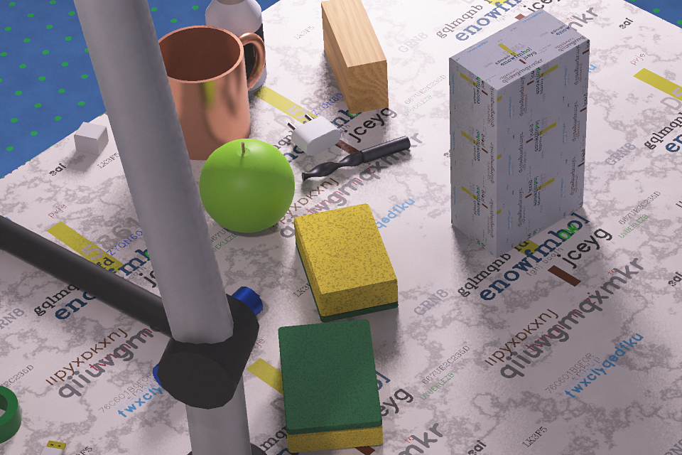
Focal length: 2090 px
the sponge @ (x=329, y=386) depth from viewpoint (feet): 5.4
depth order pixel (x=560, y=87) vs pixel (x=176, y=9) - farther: pixel (x=176, y=9)
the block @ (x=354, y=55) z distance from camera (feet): 6.2
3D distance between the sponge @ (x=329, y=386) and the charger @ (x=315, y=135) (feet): 1.0
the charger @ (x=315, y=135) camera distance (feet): 6.2
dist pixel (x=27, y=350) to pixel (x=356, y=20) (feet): 1.5
